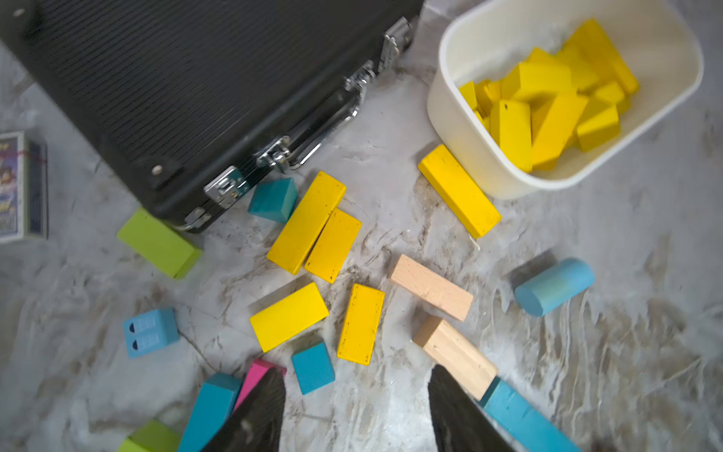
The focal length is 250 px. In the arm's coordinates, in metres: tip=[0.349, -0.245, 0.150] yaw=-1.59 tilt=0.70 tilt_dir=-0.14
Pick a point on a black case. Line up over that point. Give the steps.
Black case: at (195, 78)
Going straight down, the gripper lands at: (343, 333)
Error right in the picture: about -0.114 m
Error up in the picture: about 0.180 m
Picture right, in the arm's axes = (cos(yaw), sin(yaw)) = (cos(-1.59), sin(-1.59)) = (-0.019, -1.000)
Picture up, in the arm's axes = (-sin(yaw), cos(yaw)) = (1.000, -0.019)
Move = error right * picture right + error up * picture up = -0.114 * (-0.019, -1.000) + 0.180 * (1.000, -0.019) = (0.182, 0.111) m
Target = tip + move = (0.349, -0.245) + (0.182, 0.111) = (0.531, -0.134) m
Distance to move = sqrt(0.182^2 + 0.111^2) = 0.213 m
Already lined up (within 0.02 m)? 0.213 >= 0.02, so no
